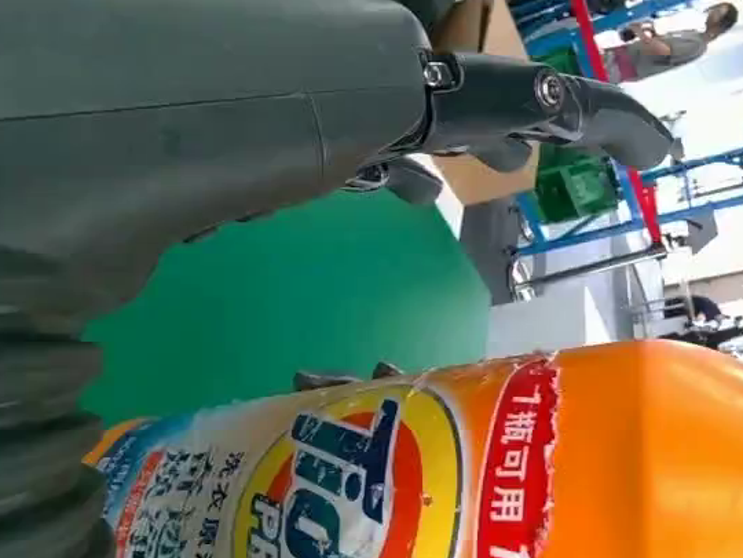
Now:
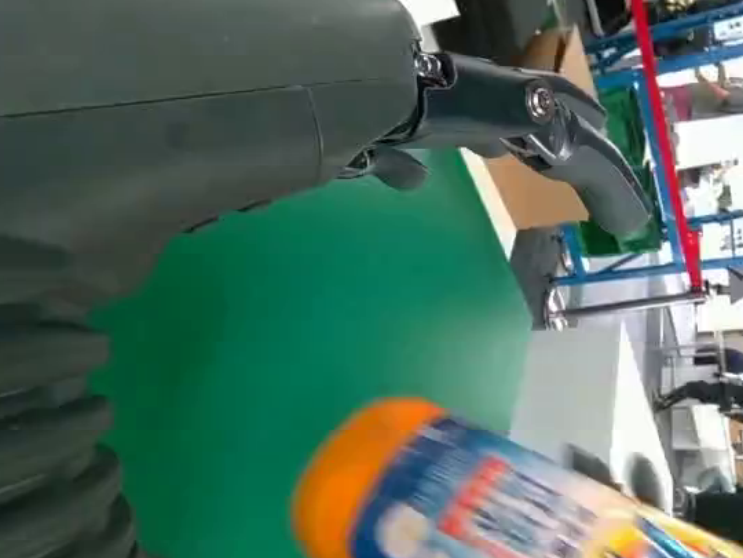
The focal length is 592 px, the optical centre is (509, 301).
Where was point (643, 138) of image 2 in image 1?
hidden
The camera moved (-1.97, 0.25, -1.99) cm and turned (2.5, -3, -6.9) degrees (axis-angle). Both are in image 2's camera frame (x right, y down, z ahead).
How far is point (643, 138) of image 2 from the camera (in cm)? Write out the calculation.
Same point in image 1: hidden, so can't triangulate
Depth by eye ≈ 287.1 cm
